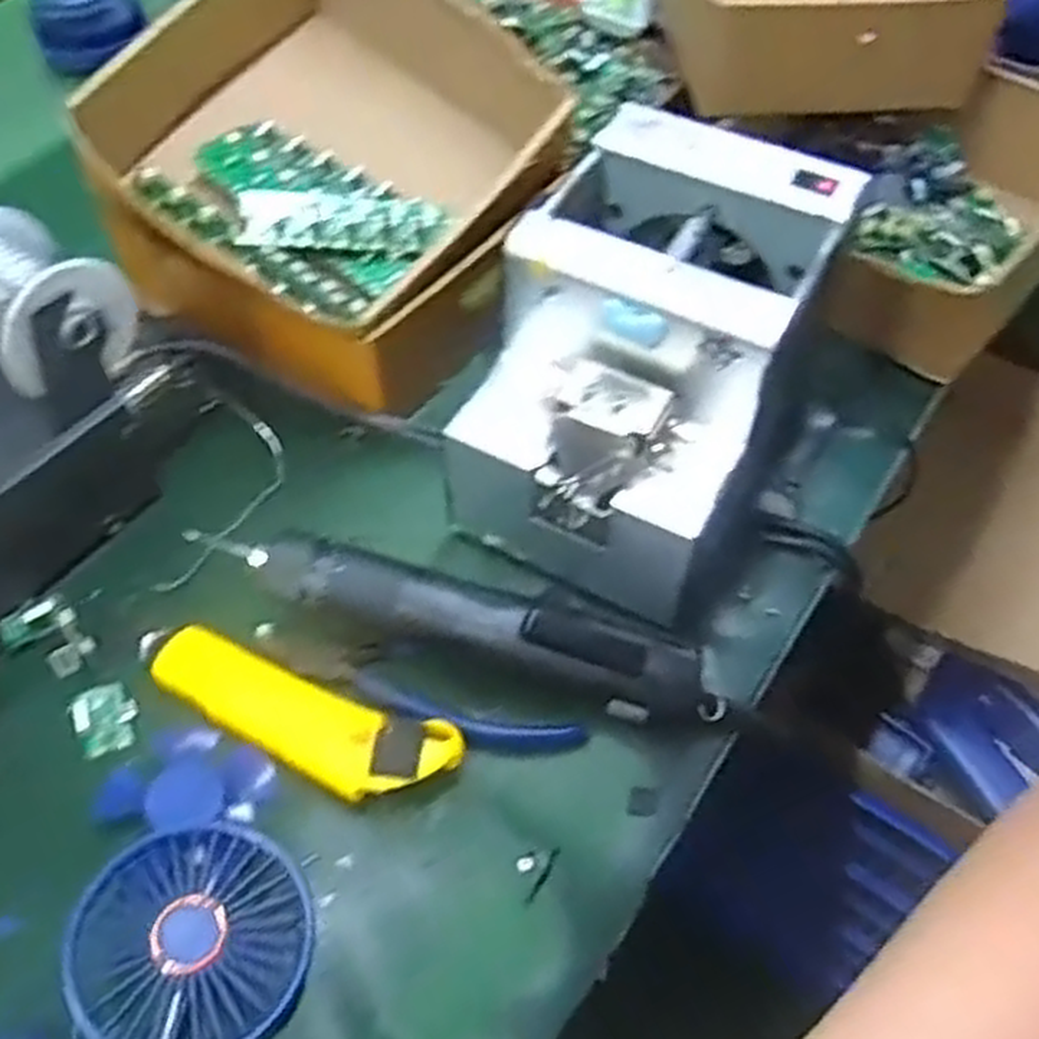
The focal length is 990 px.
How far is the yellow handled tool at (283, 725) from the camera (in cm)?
43.4
